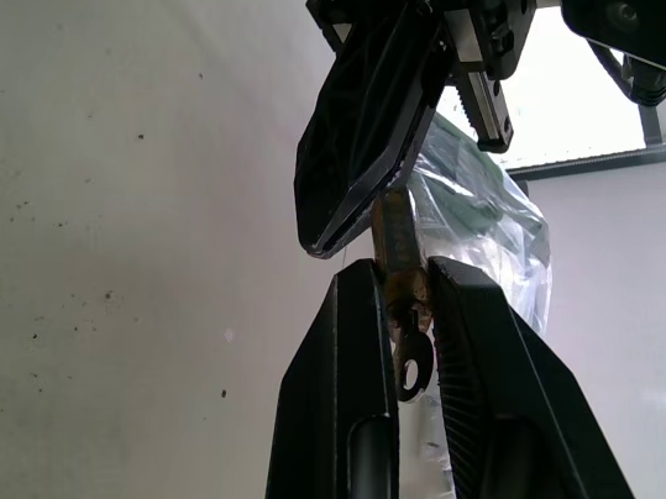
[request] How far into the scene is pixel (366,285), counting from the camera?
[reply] About 8.5 cm
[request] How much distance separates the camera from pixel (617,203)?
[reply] About 87.2 cm
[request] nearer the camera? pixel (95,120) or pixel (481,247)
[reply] Pixel (95,120)
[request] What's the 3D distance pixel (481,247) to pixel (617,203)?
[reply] About 54.6 cm
